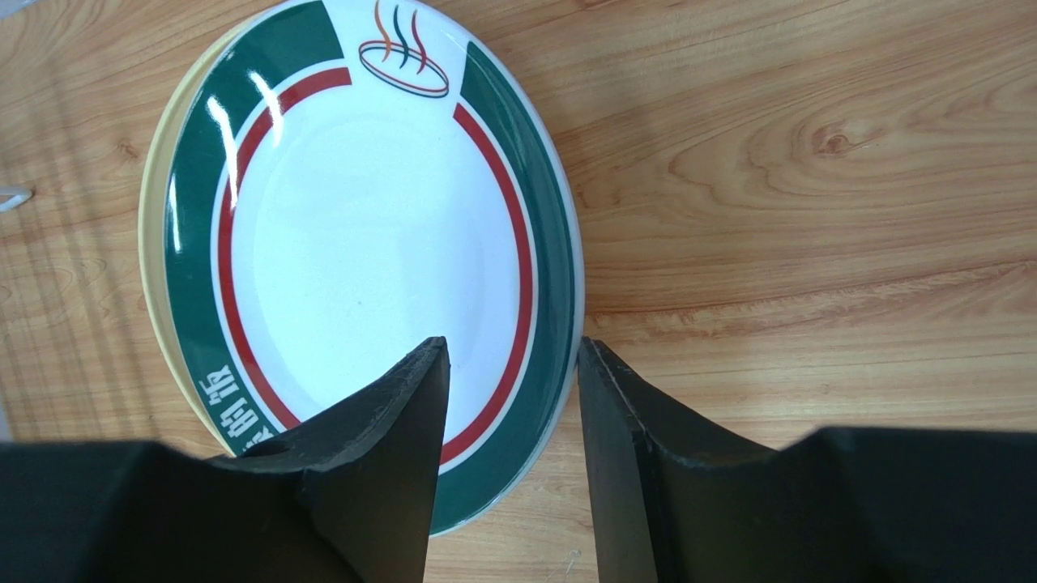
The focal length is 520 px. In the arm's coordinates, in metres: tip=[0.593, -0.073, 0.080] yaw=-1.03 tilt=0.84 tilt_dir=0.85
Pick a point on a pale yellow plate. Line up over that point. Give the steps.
Pale yellow plate: at (153, 248)
Spot straight below the gripper: (539, 332)
Gap right in the image: about -0.183 m
Gap up in the image: about 0.029 m
Image right, in the arm's axes = (cos(yaw), sin(yaw)) = (cos(-1.03), sin(-1.03)) = (0.515, -0.857)
Image up, in the arm's axes = (-sin(yaw), cos(yaw)) = (0.857, 0.515)
Move = gap right * image right + gap up * image up = -0.183 * (0.515, -0.857) + 0.029 * (0.857, 0.515) = (-0.069, 0.172) m
New position = tip + move = (0.593, -0.073) + (-0.069, 0.172) = (0.524, 0.099) m
Distance to move = sqrt((-0.069)^2 + 0.172^2) = 0.185 m
Lined up already (within 0.02 m)? 0.185 >= 0.02, so no
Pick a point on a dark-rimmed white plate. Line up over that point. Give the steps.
Dark-rimmed white plate: at (365, 242)
Spot straight below the gripper: (539, 332)
Gap right in the image: about -0.081 m
Gap up in the image: about 0.031 m
Image right, in the arm's axes = (cos(yaw), sin(yaw)) = (cos(-1.03), sin(-1.03)) = (0.515, -0.857)
Image up, in the arm's axes = (-sin(yaw), cos(yaw)) = (0.857, 0.515)
Move = gap right * image right + gap up * image up = -0.081 * (0.515, -0.857) + 0.031 * (0.857, 0.515) = (-0.015, 0.085) m
New position = tip + move = (0.593, -0.073) + (-0.015, 0.085) = (0.578, 0.012) m
Distance to move = sqrt((-0.015)^2 + 0.085^2) = 0.086 m
Lined up already (within 0.02 m)? 0.086 >= 0.02, so no
